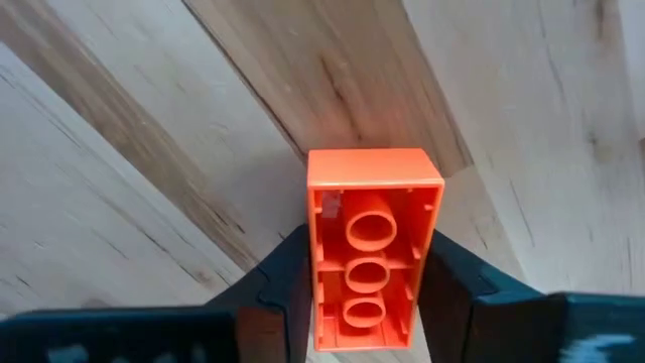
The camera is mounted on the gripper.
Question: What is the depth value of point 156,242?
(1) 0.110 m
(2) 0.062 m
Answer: 1

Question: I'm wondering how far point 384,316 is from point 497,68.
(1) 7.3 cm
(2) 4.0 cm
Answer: 1

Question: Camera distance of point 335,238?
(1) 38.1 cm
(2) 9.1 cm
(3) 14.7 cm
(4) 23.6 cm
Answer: 2

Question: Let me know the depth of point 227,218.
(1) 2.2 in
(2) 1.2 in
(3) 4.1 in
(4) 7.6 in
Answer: 3

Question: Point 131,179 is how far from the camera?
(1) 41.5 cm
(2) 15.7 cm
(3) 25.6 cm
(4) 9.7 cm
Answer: 4

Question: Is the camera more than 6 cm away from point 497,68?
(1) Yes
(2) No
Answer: 1

